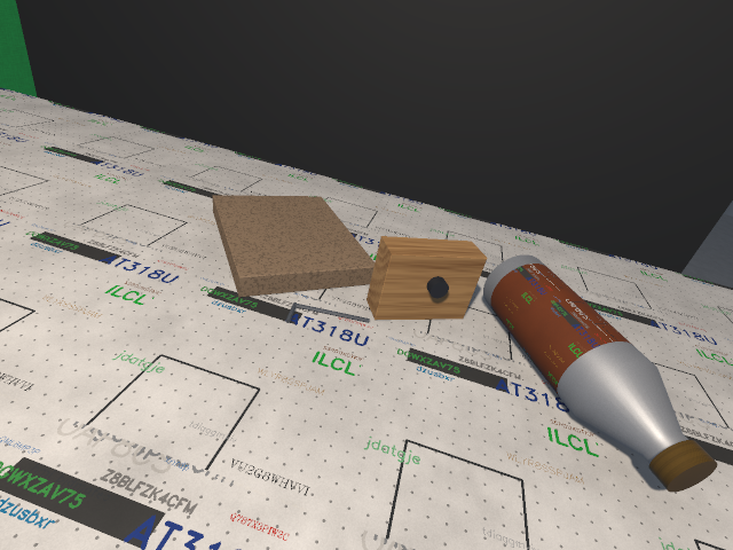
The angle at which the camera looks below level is 31°.
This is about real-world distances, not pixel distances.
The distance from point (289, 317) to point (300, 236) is 10.8cm.
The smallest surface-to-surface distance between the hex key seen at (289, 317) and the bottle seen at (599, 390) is 11.3cm.
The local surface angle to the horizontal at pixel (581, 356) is 54°.
